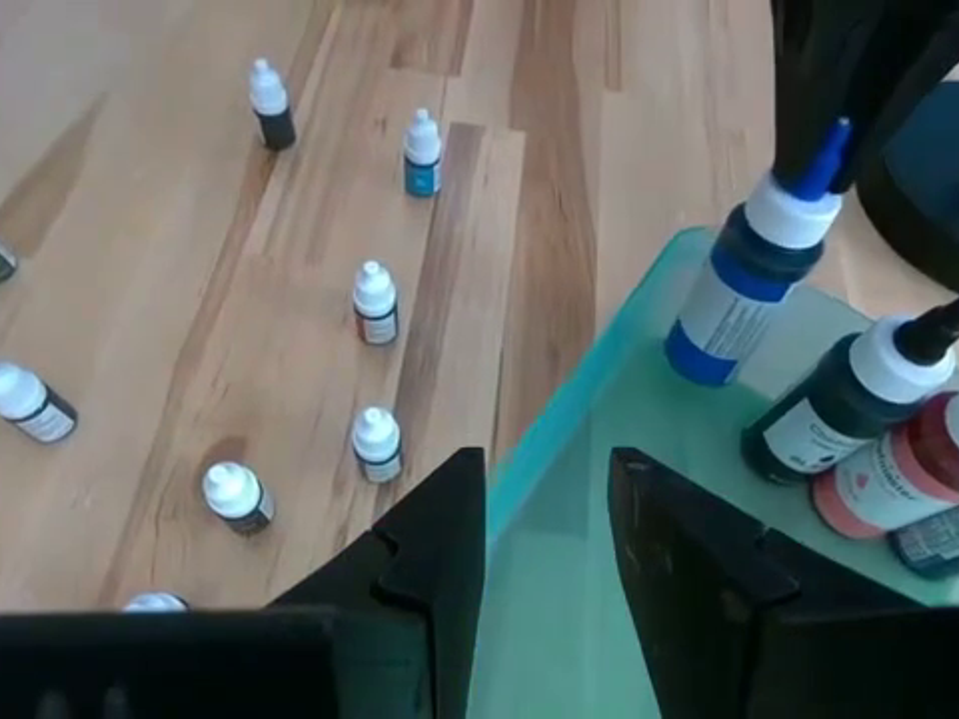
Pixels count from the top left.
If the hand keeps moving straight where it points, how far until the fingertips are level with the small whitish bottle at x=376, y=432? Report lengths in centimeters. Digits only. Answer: 11.8
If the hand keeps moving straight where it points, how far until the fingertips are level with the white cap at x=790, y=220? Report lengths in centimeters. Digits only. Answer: 12.0
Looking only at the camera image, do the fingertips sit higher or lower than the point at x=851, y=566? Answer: higher
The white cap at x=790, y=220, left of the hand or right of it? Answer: right
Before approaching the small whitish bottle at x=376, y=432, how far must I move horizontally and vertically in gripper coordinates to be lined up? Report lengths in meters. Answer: left by 0.053, down by 0.052
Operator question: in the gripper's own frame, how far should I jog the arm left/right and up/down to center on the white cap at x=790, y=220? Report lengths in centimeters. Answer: right by 8.7, up by 2.5
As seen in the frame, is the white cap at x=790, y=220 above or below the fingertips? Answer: above
